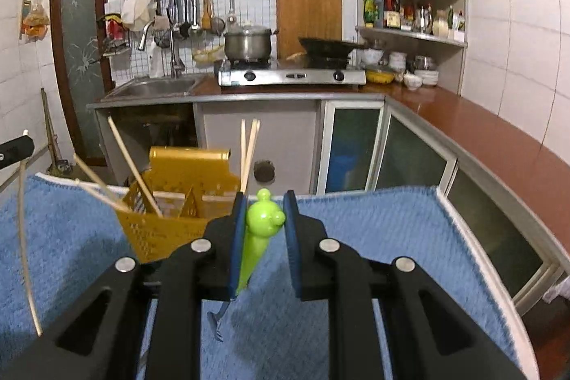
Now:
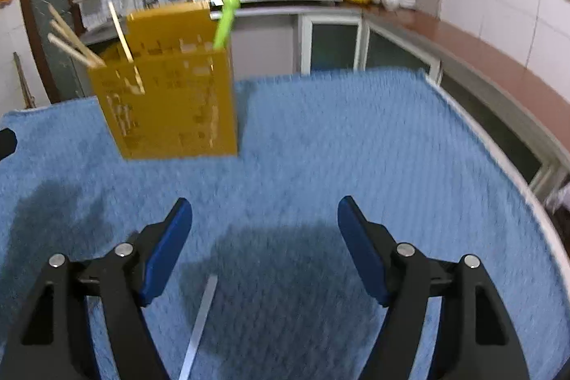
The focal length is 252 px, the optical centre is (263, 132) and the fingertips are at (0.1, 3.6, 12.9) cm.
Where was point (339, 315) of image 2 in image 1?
out of view
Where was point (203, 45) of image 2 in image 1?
[222, 193]
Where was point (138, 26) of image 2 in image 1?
[161, 163]
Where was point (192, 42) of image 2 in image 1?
[212, 189]
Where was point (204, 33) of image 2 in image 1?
[224, 183]
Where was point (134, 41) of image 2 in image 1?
[158, 178]
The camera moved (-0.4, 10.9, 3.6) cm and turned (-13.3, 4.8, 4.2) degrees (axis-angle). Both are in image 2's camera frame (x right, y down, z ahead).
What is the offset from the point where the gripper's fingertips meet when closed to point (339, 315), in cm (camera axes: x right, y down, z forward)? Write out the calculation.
Match in image 1: out of view, so can't triangulate
Estimated depth ≈ 14.7 cm
Right of the camera ≈ 5.8 cm
Down from the camera ≈ 13.8 cm
Offset = (right, down, depth) - fingertips = (5.8, 13.8, 14.7) - (0.1, 3.6, 12.9) = (5.7, 10.2, 1.8) cm
Is that point where the fingertips would close? no
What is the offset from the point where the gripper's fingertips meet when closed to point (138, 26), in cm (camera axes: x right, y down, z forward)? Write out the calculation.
Match in image 1: (161, 163)
Lens distortion: too large to triangulate
Estimated depth ≈ 25.6 cm
Right of the camera ≈ -14.9 cm
Down from the camera ≈ -12.8 cm
Offset = (right, down, depth) - fingertips = (-14.9, -12.8, 25.6) - (0.1, 3.6, 12.9) = (-15.0, -16.4, 12.7) cm
Is that point where the fingertips would close? no
